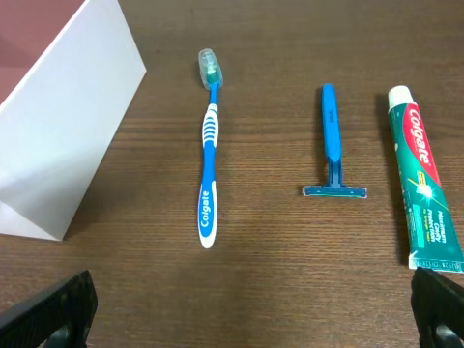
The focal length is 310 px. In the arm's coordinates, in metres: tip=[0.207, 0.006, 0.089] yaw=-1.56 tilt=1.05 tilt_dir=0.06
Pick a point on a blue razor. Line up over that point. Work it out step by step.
Blue razor: pixel (335, 189)
Where the gripper would land: (260, 337)
Gap right in the picture ≈ 0.054 m
Gap up in the picture ≈ 0.090 m
Picture right, in the arm's axes = (cos(yaw), sin(yaw)) = (cos(-1.56), sin(-1.56)) = (0.011, -1.000)
Picture up, in the arm's axes = (-sin(yaw), cos(yaw)) = (1.000, 0.011)
Move = gap right · picture right + gap up · picture up = 0.054 · (0.011, -1.000) + 0.090 · (1.000, 0.011) = (0.091, -0.053) m
Goal = tip + move = (0.207, 0.006) + (0.091, -0.053) = (0.298, -0.047) m
Distance to move = √(0.091² + (-0.053)²) = 0.105 m
Already lined up (within 0.02 m)? 0.105 ≥ 0.02, so no
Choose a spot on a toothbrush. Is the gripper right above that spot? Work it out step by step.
Toothbrush: pixel (211, 72)
Where the gripper would land: (260, 337)
Gap right in the picture ≈ -0.041 m
Gap up in the picture ≈ 0.215 m
Picture right, in the arm's axes = (cos(yaw), sin(yaw)) = (cos(-1.56), sin(-1.56)) = (0.011, -1.000)
Picture up, in the arm's axes = (-sin(yaw), cos(yaw)) = (1.000, 0.011)
Move = gap right · picture right + gap up · picture up = -0.041 · (0.011, -1.000) + 0.215 · (1.000, 0.011) = (0.215, 0.043) m
Goal = tip + move = (0.207, 0.006) + (0.215, 0.043) = (0.422, 0.049) m
Distance to move = √(0.215² + 0.043²) = 0.219 m
Lined up (within 0.02 m)? 0.219 ≥ 0.02, so no
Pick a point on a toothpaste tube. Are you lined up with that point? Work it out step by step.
Toothpaste tube: pixel (436, 254)
Where the gripper would land: (260, 337)
Gap right in the picture ≈ 0.105 m
Gap up in the picture ≈ 0.043 m
Picture right, in the arm's axes = (cos(yaw), sin(yaw)) = (cos(-1.56), sin(-1.56)) = (0.011, -1.000)
Picture up, in the arm's axes = (-sin(yaw), cos(yaw)) = (1.000, 0.011)
Move = gap right · picture right + gap up · picture up = 0.105 · (0.011, -1.000) + 0.043 · (1.000, 0.011) = (0.044, -0.105) m
Goal = tip + move = (0.207, 0.006) + (0.044, -0.105) = (0.251, -0.099) m
Distance to move = √(0.044² + (-0.105)²) = 0.114 m
Lined up (within 0.02 m)? 0.114 ≥ 0.02, so no
